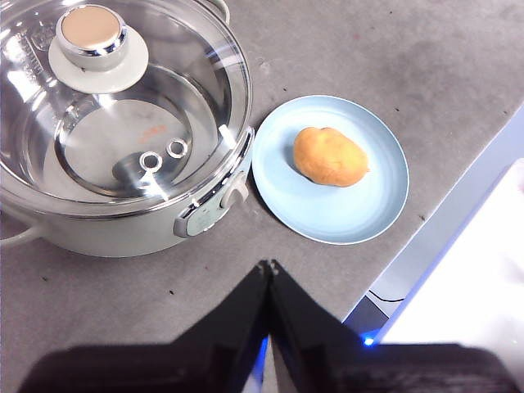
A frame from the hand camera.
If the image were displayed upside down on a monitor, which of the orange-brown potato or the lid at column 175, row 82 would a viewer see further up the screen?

the orange-brown potato

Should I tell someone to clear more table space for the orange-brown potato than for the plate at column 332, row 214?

no

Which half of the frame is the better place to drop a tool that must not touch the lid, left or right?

right

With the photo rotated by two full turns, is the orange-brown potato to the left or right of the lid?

right

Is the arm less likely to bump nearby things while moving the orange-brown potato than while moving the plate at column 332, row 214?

yes

